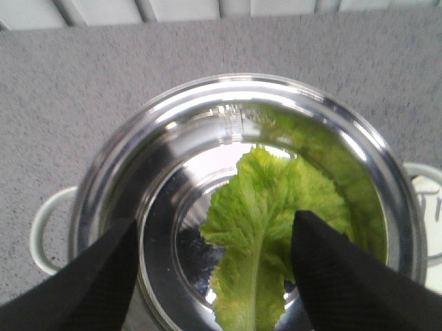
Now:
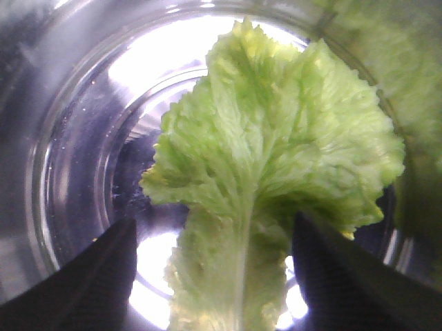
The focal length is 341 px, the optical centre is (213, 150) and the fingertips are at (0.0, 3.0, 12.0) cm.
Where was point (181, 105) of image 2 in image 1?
[222, 190]
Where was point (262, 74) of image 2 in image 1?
[268, 173]
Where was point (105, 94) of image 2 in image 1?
[179, 184]
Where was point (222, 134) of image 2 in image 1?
[244, 204]
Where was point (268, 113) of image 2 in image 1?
[271, 193]
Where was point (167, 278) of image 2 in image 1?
[212, 286]
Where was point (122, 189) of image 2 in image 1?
[186, 238]
